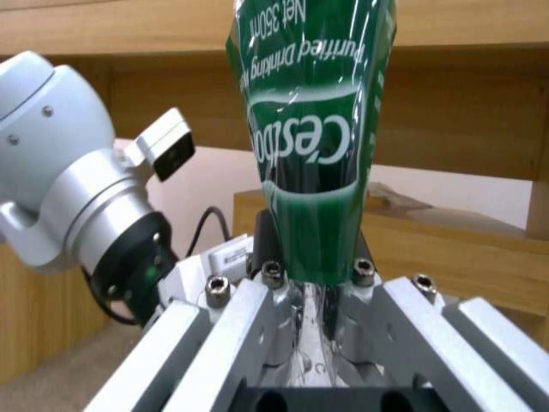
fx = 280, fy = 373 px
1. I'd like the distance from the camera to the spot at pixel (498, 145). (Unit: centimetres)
About 66.0 cm
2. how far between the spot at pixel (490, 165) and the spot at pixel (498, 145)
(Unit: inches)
About 1.5 in
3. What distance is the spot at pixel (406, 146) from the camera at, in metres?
About 0.733 m
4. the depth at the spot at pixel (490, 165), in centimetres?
About 66.9 cm
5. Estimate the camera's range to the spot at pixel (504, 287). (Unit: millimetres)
About 469 mm
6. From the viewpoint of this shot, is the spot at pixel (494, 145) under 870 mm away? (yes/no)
Yes
